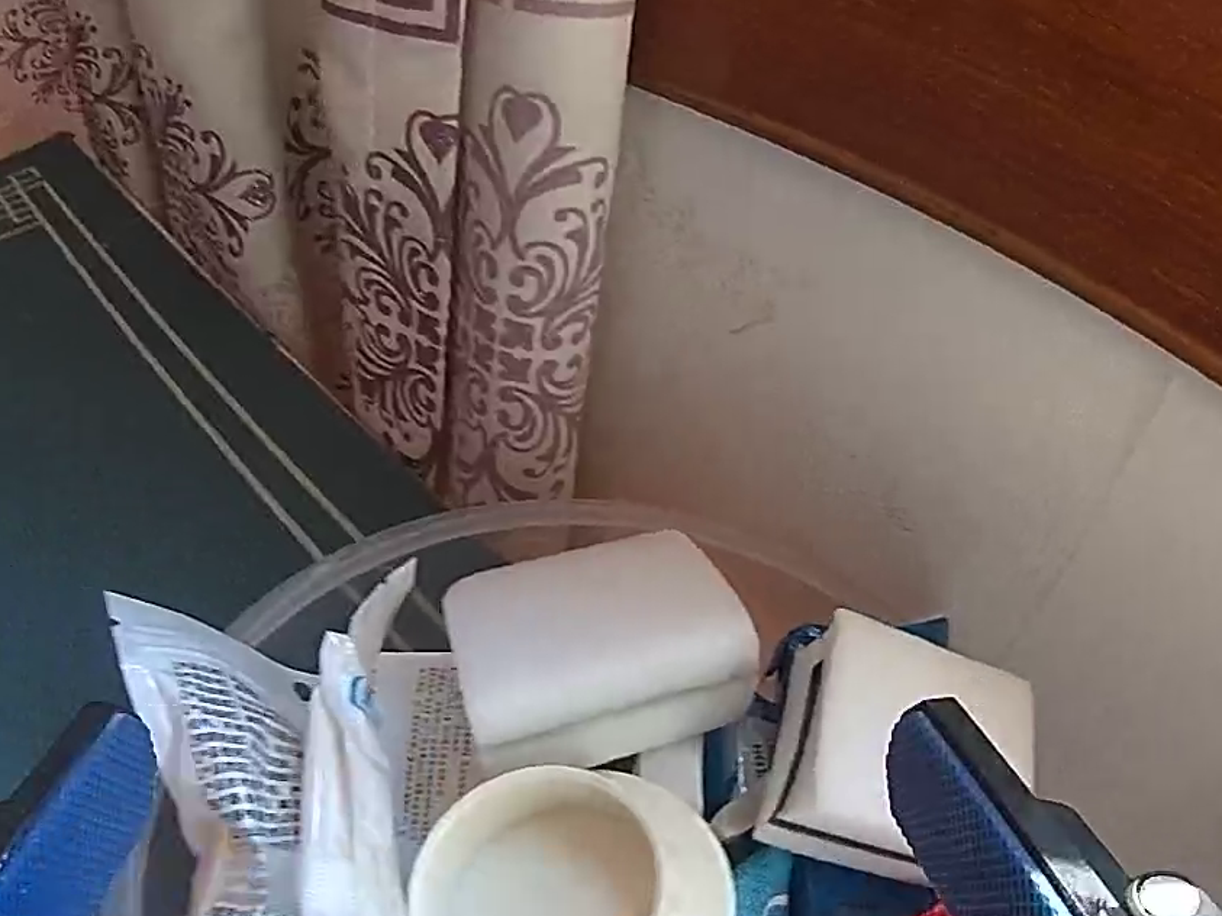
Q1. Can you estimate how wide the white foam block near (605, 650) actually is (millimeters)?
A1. 61 millimeters

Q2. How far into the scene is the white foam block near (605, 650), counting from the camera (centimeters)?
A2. Around 17.6 centimeters.

